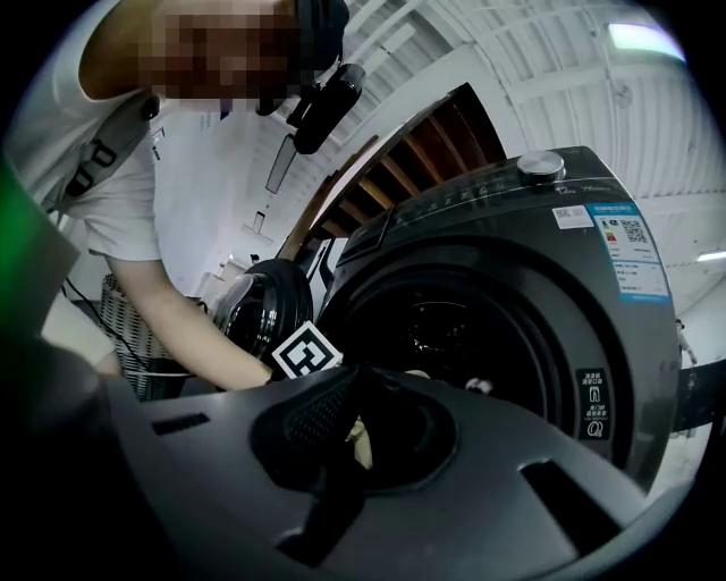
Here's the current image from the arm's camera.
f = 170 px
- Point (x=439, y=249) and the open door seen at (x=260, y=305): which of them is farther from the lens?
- the open door seen at (x=260, y=305)
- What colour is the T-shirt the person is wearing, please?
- The person's T-shirt is white.
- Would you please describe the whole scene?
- A wide-angle view shows a dark front-loading washing machine with its round door open, with part of a gripper in the foreground. A person in a white T-shirt, whose face is blurred, leans in from the left. Behind them are a wicker basket, a wooden staircase and a white ceiling with lights.
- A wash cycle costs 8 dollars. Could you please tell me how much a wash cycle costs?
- A wash cycle costs 8 dollars.
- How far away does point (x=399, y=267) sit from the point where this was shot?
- 27.5 centimetres
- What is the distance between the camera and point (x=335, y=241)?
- 89.9 centimetres
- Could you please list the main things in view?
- Washing machine, person, wicker basket, wooden stairs, gripper, square marker, ceiling lights.
